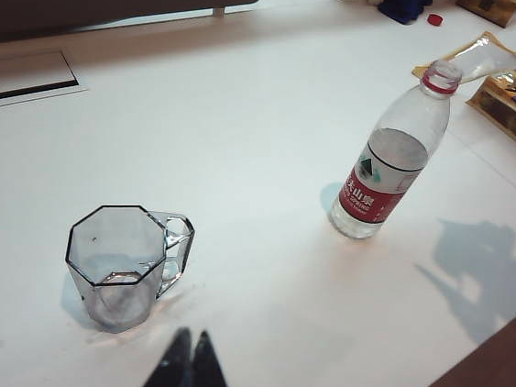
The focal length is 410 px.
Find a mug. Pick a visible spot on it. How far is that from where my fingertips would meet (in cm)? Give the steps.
Where the fingertips would meet: pixel (194, 346), depth ≈ 9.5 cm
Mug: pixel (122, 265), depth ≈ 42.4 cm
Forward = object depth − fingertip depth = 42.4 − 9.5 = 32.9 cm
Right of the fingertips ≈ -10.5 cm
Down from the fingertips ≈ 4.9 cm
Total distance = √(forward² + right² + down²) = √(32.9² + (-10.5)² + 4.9²) = 34.9 cm
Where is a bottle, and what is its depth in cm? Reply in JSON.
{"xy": [392, 164], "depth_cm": 42.1}
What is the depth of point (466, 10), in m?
1.08
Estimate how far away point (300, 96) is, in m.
0.70
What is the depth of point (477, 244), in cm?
54.4
